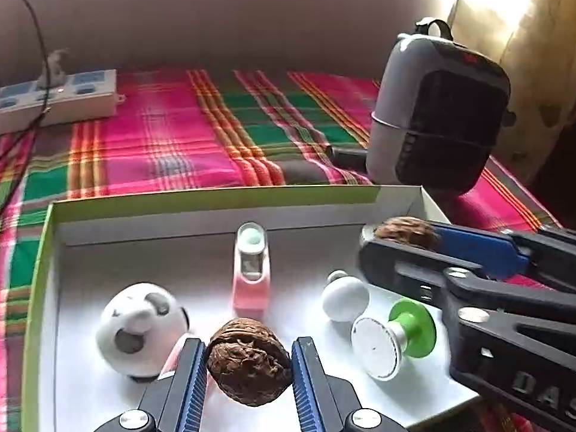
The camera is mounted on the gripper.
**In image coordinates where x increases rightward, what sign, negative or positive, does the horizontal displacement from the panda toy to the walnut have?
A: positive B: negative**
A

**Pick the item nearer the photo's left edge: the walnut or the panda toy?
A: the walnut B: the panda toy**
B

